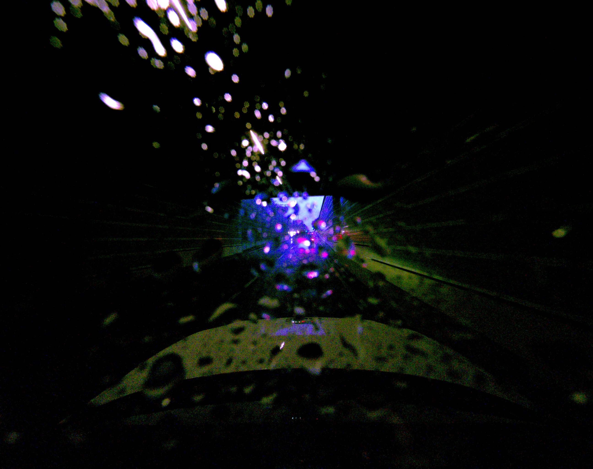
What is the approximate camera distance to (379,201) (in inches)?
294

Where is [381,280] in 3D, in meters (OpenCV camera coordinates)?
(2.54, 1.46, 7.00)

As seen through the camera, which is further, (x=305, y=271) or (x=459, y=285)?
(x=305, y=271)

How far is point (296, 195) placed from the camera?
1894cm

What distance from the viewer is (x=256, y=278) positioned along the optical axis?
7840mm

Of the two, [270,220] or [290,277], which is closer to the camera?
[290,277]

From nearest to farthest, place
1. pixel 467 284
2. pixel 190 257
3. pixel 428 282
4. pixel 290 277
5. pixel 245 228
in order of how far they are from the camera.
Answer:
pixel 467 284 < pixel 428 282 < pixel 290 277 < pixel 190 257 < pixel 245 228

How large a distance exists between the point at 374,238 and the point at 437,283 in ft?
13.3

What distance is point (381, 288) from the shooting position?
6054 millimetres

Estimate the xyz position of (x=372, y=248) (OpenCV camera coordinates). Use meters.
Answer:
(2.74, 0.57, 8.43)

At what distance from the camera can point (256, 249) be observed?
71.7ft

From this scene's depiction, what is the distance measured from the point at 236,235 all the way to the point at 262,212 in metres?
11.6

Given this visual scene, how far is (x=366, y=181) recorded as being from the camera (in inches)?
357

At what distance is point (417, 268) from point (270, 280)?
450cm

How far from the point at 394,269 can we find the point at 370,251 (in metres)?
2.28

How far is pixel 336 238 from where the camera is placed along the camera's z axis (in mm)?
18324

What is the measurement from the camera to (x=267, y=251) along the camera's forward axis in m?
20.1

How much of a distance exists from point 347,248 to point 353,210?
296 centimetres

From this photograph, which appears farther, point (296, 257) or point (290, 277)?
point (296, 257)

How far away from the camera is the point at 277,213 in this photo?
42448 mm

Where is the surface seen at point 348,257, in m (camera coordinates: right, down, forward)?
(2.96, 1.51, 13.81)

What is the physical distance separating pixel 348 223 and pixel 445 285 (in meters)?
9.28

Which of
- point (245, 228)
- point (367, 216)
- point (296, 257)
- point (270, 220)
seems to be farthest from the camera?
point (270, 220)
